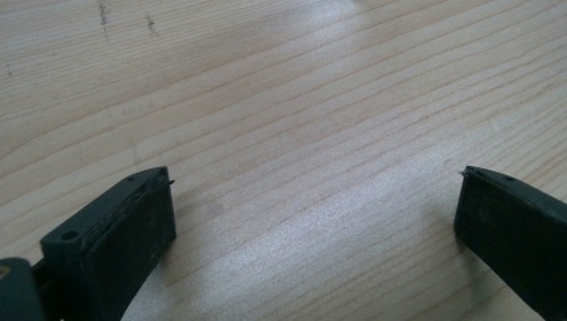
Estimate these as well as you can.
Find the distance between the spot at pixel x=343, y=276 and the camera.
About 8.8 cm
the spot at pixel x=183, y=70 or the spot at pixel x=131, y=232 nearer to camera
The spot at pixel x=131, y=232
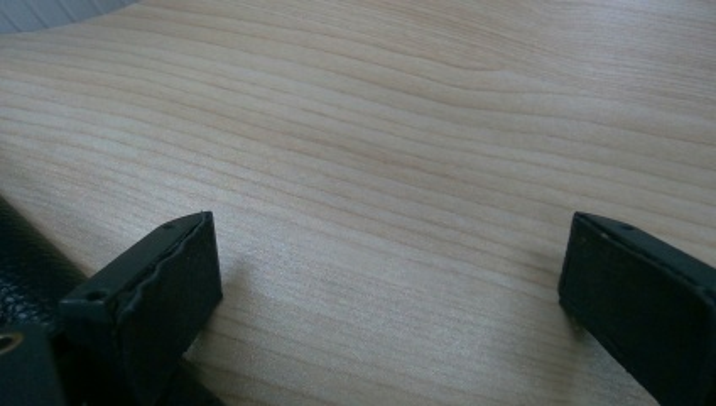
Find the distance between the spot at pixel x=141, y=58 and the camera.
About 13.7 cm
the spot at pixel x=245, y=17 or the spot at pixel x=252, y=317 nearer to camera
The spot at pixel x=252, y=317
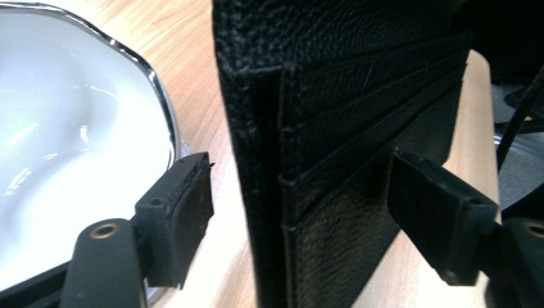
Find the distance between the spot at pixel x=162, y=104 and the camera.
About 13.2 cm
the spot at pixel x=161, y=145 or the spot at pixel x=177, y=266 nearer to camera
The spot at pixel x=177, y=266
